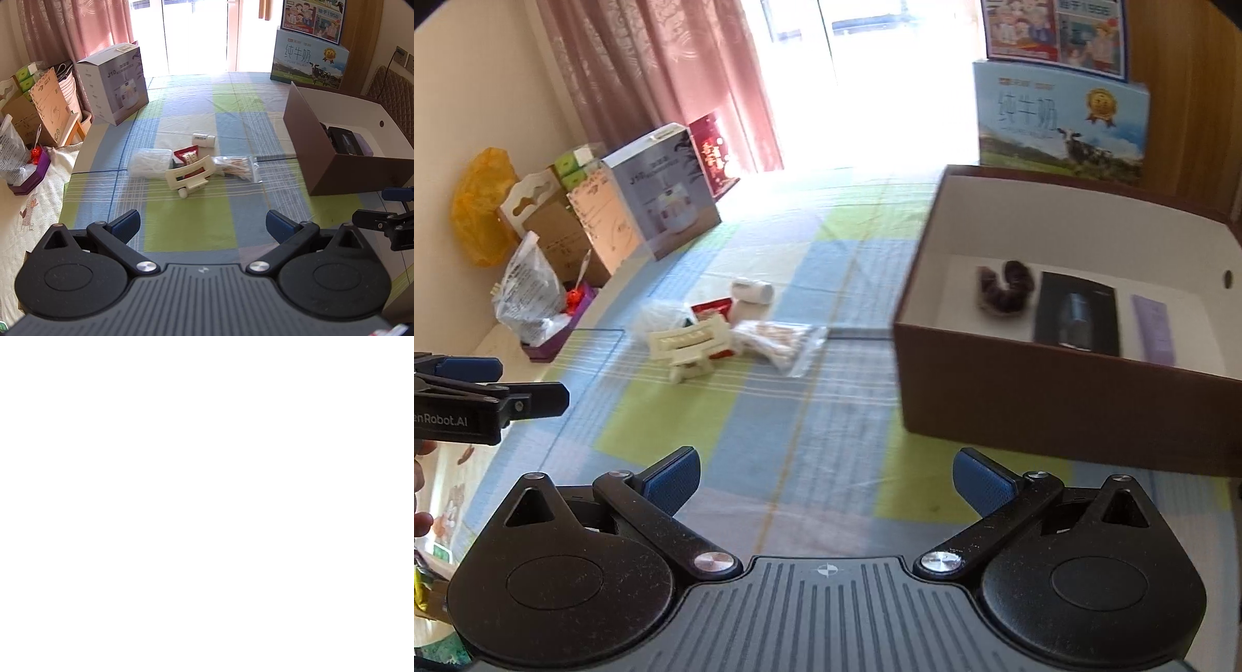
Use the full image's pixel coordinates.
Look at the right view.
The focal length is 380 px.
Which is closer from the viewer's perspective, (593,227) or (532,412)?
(532,412)

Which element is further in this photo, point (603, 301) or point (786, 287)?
point (603, 301)

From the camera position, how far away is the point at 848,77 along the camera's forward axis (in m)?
1.33

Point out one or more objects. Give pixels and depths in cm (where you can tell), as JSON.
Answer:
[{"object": "brown box", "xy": [1056, 398], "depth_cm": 19.9}, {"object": "black box", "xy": [1076, 320], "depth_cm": 26.9}, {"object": "dark scrunchie", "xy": [1004, 287]}, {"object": "purple tube", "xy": [1154, 324], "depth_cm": 26.8}, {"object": "holder", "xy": [690, 342], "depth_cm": 37.4}]

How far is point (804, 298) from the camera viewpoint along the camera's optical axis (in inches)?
16.92

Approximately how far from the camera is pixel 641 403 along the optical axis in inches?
14.77

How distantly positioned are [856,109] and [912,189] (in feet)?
3.93

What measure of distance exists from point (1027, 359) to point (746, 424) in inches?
9.26

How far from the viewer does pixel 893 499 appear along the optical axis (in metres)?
0.26

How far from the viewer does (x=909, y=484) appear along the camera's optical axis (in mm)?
266

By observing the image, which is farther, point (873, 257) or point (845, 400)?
point (873, 257)

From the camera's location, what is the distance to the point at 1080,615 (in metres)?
0.04

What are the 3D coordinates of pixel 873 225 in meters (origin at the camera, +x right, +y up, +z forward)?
(0.064, 0.182, 0.506)

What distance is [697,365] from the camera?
38.8 cm

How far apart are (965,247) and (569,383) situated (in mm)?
515

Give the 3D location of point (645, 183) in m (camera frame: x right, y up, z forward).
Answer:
(-0.268, 0.259, 0.486)

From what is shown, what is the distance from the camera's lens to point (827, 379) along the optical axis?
1.145 ft

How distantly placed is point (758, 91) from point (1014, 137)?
3.777ft
